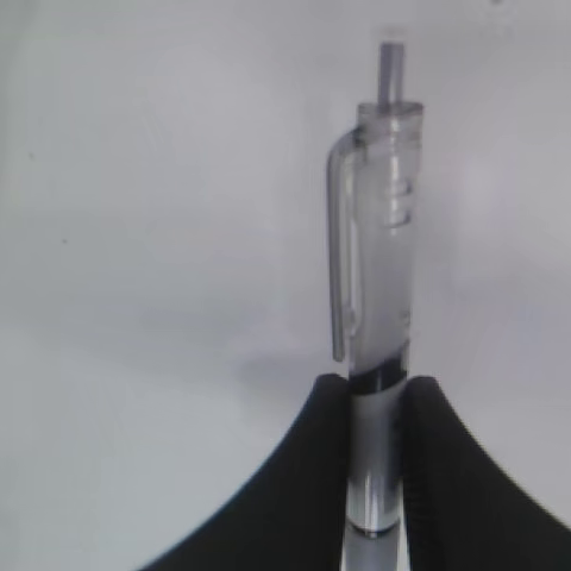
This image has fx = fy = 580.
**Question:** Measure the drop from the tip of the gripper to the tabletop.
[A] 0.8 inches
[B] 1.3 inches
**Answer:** B

